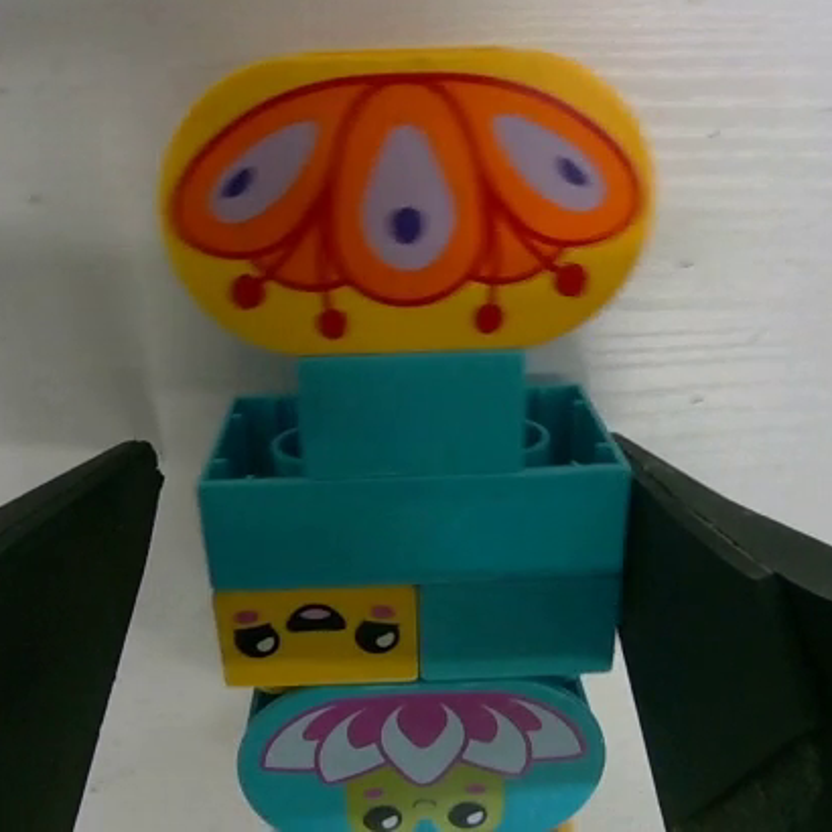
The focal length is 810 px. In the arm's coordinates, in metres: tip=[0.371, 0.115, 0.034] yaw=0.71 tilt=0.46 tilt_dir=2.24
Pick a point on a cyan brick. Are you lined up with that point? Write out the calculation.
Cyan brick: at (417, 510)
Where the gripper would land: (371, 454)
Gap right in the picture: about 0.007 m
Gap up in the picture: about 0.008 m (measured in the arm's xy plane; from this camera angle, the point appears below the landing spot)
Picture right, in the arm's axes = (cos(yaw), sin(yaw)) = (cos(0.71), sin(0.71)) = (0.758, 0.652)
Picture up, in the arm's axes = (-sin(yaw), cos(yaw)) = (-0.652, 0.758)
Move = gap right * picture right + gap up * picture up = 0.007 * (0.758, 0.652) + 0.008 * (-0.652, 0.758) = (0.000, 0.011) m
New position = tip + move = (0.371, 0.115) + (0.000, 0.011) = (0.371, 0.126) m
Distance to move = sqrt(0.000^2 + 0.011^2) = 0.011 m
Lined up (within 0.02 m)? 0.011 < 0.02, so yes
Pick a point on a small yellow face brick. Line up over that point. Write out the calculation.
Small yellow face brick: at (315, 634)
Where the gripper would land: (371, 454)
Gap right in the picture: about -0.009 m
Gap up in the picture: about -0.013 m
Picture right, in the arm's axes = (cos(yaw), sin(yaw)) = (cos(0.71), sin(0.71)) = (0.758, 0.652)
Picture up, in the arm's axes = (-sin(yaw), cos(yaw)) = (-0.652, 0.758)
Move = gap right * picture right + gap up * picture up = -0.009 * (0.758, 0.652) + (-0.013) * (-0.652, 0.758) = (0.002, -0.016) m
New position = tip + move = (0.371, 0.115) + (0.002, -0.016) = (0.373, 0.099) m
Distance to move = sqrt(0.002^2 + (-0.016)^2) = 0.016 m
Lined up to begin with (within 0.02 m)? 0.016 < 0.02, so yes
